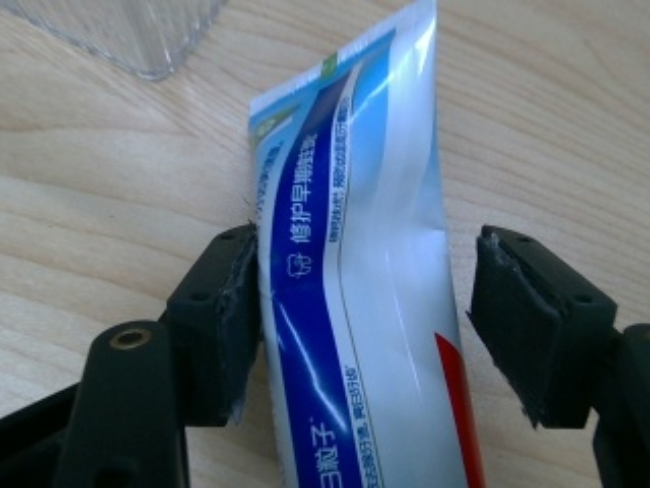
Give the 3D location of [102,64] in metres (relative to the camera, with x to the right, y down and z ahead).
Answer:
(-0.063, -0.051, 0.125)

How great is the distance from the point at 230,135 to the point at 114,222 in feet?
0.13

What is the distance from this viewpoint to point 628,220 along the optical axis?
0.14 metres

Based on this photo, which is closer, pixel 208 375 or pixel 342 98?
pixel 208 375

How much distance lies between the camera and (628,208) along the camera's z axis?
13.6 centimetres

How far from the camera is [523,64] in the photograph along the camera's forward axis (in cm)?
14.5

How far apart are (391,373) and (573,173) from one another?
0.318ft

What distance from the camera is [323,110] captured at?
0.09m

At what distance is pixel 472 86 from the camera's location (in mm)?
140

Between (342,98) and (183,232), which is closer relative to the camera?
(342,98)

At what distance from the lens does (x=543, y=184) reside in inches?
5.27

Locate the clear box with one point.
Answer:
(122,31)

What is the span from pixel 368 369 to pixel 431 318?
1.8cm

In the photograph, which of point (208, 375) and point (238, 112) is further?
point (238, 112)

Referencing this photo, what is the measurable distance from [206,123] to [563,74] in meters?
0.12

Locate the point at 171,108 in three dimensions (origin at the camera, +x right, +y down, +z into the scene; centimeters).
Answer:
(-4.3, -3.8, 12.4)

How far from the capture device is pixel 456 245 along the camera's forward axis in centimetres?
12.5

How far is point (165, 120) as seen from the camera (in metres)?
0.12
